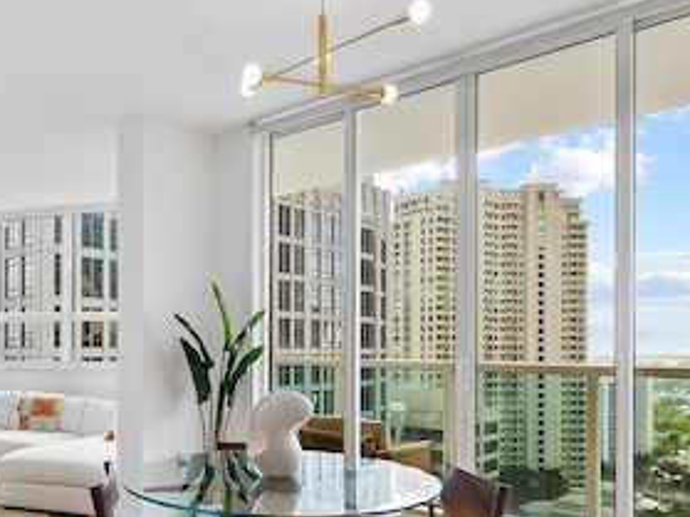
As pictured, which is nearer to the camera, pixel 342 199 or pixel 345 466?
pixel 345 466

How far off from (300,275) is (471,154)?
4.34ft

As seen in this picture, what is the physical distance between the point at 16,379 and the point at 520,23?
18.5 ft

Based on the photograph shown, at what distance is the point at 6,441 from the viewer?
556 cm

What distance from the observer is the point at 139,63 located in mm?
3785

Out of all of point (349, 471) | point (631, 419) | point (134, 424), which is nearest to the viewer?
point (349, 471)

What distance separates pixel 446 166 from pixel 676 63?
1.02 m

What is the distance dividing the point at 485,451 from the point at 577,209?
3.94ft

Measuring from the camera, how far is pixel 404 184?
4220mm

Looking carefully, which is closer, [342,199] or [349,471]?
[349,471]

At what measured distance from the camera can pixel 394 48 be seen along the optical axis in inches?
153

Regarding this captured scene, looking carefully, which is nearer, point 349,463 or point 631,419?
point 349,463

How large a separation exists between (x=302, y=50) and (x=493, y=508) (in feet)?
7.87

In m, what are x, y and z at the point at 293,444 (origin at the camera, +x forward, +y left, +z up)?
(2.54, 0.19, -0.65)

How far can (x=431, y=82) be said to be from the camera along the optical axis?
4112 mm

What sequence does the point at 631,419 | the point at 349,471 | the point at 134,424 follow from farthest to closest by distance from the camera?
1. the point at 134,424
2. the point at 631,419
3. the point at 349,471

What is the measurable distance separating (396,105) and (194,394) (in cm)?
217

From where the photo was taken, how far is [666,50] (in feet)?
11.7

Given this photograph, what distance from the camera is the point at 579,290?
11.9ft

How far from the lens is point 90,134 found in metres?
4.93

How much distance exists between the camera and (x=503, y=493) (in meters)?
2.40

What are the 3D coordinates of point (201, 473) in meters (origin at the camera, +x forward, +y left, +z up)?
(2.49, 0.50, -0.75)

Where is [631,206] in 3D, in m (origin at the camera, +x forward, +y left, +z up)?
(3.51, -1.16, 0.19)
